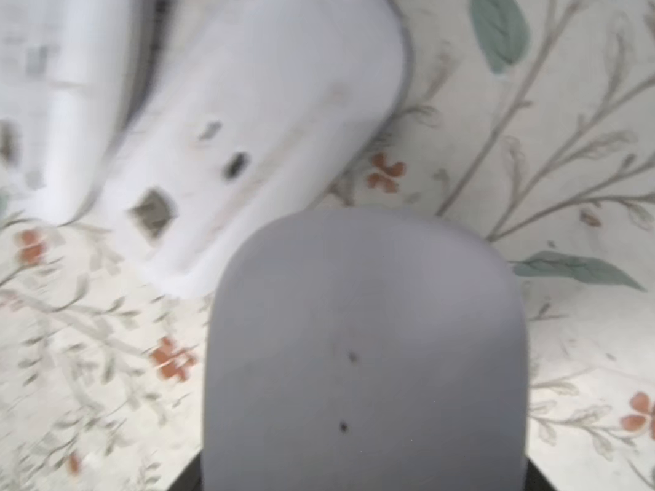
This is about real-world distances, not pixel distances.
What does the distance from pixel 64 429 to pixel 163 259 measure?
0.122 meters

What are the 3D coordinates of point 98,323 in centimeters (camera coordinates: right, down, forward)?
(-9.6, 3.0, 18.6)

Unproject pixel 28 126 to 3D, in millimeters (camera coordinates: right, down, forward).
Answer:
(-97, -37, 143)

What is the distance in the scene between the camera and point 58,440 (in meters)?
0.209

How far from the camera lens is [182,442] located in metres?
0.183

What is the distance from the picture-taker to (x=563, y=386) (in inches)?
4.91

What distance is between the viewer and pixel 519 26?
0.110 metres

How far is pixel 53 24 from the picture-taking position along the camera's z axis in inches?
4.92

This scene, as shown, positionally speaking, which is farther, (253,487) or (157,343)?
(157,343)

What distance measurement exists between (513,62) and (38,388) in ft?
0.773

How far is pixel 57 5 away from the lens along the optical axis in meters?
0.122

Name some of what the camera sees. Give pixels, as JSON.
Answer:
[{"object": "mouse", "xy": [363, 397]}]

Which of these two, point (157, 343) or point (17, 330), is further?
point (17, 330)

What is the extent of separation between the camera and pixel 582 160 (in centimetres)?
11.1

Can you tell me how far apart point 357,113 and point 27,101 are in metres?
0.110

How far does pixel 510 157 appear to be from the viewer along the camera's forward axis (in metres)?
0.117

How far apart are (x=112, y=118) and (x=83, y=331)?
100 mm

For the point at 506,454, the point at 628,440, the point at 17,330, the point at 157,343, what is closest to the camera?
the point at 506,454
